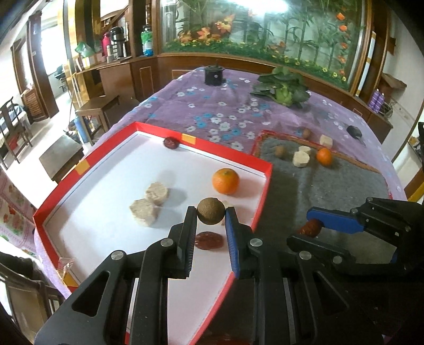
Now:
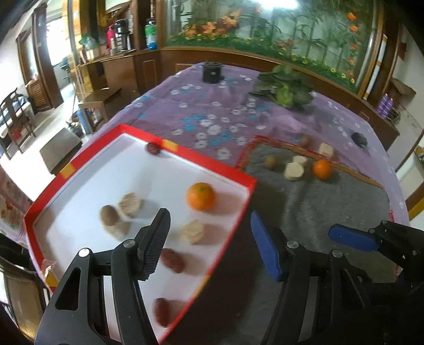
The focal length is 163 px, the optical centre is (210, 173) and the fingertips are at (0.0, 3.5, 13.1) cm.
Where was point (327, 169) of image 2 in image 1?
[329, 157]
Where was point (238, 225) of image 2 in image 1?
[263, 206]
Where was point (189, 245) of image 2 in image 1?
[220, 225]
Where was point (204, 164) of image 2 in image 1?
[222, 155]
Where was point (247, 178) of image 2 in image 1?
[264, 164]
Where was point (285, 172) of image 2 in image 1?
[294, 160]
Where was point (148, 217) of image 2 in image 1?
[176, 205]
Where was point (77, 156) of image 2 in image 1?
[91, 154]
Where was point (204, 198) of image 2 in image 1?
[229, 181]
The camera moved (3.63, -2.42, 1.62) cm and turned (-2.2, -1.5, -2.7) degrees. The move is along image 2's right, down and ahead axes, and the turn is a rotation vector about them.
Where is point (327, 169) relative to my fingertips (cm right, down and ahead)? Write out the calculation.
In image 1: (329, 157)
Lens distortion: too large to triangulate
Depth ≈ 22.6 cm
Right of the camera ≈ 20.0 cm
Down from the camera ≈ -0.6 cm
From the fingertips = (right, down, depth) - fingertips = (20.0, -0.6, 22.6) - (0.0, 3.5, 13.1) = (20.0, -4.1, 9.5) cm
Between the fingers? no
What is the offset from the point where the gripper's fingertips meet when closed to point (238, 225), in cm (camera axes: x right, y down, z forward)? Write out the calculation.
In image 1: (263, 206)
Lens distortion: small
Corrected for the turn = (263, 206) rotated by (2.2, 1.5, 2.7) degrees = (266, 202)
Disparity in x = 266 - 238 = 28 px
Pixels from centre = 266 - 210 = 56 px
Depth = (focal length * move right - pixels from centre * move ahead) / disparity = (163 * 3.63 - 56 * 1.62) / 28 = (591.69 - 90.72) / 28 = 500.97 / 28 = 17.9 cm
Right of the camera ≈ 3.3 cm
Down from the camera ≈ 6.0 cm
From the fingertips = (right, down, depth) - fingertips = (3.3, 6.0, 17.9) - (0.0, 3.5, 13.1) = (3.3, 2.5, 4.8) cm
Between the fingers? no
